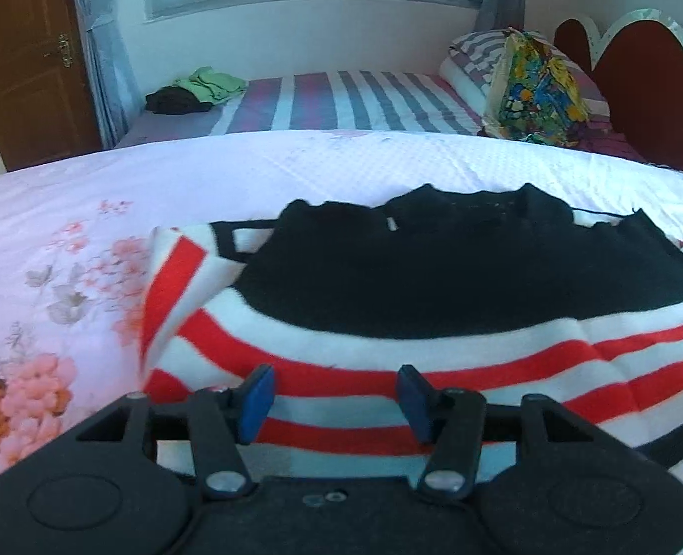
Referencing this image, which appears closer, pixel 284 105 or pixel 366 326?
pixel 366 326

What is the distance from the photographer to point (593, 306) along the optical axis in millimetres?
179

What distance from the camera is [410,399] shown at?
12.0cm

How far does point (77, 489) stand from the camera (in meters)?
0.046

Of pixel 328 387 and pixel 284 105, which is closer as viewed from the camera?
pixel 328 387

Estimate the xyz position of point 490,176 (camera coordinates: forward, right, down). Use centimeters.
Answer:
(31.9, 14.0, -9.5)

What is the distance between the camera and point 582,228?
0.843 ft

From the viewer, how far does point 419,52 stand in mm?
1516

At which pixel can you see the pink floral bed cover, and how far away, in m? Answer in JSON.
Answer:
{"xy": [47, 297], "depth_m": 0.207}

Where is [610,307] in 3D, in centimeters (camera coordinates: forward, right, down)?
(17.8, 16.1, 1.7)

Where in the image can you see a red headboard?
(654, 82)

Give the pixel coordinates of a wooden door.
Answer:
[22, 48]

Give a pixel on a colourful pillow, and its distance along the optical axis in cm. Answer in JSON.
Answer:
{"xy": [535, 92], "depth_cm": 101.2}

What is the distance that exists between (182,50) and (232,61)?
0.256m

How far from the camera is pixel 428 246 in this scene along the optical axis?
231mm

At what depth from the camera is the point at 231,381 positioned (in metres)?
0.151

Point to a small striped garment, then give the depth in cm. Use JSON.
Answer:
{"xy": [446, 347], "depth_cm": 16.8}

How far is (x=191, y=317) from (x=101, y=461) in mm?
107

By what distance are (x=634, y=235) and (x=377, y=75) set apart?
5.045 feet

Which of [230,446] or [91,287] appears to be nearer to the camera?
[230,446]

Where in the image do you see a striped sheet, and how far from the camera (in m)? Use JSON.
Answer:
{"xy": [346, 103], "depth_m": 1.215}

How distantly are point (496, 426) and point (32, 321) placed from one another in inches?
11.00

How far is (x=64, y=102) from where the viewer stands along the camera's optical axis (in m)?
1.386
